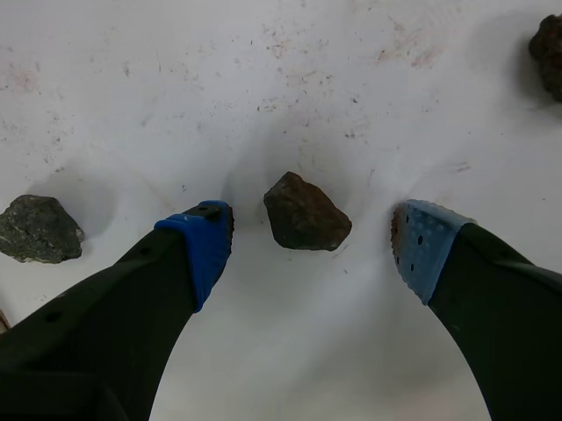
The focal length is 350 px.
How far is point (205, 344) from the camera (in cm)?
14.4
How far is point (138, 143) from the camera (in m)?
0.109
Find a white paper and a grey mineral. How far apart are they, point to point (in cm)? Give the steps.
White paper: pixel (264, 71), depth ≈ 9.9 cm
Grey mineral: pixel (38, 230), depth ≈ 10.4 cm
Difference across the image ≈ 8.3 cm
Depth difference = 10.4 - 9.9 = 0.5 cm
Distance = sqrt(difference across the image^2 + depth difference^2) = sqrt(8.3^2 + 0.5^2) = 8.3 cm
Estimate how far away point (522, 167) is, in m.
0.108
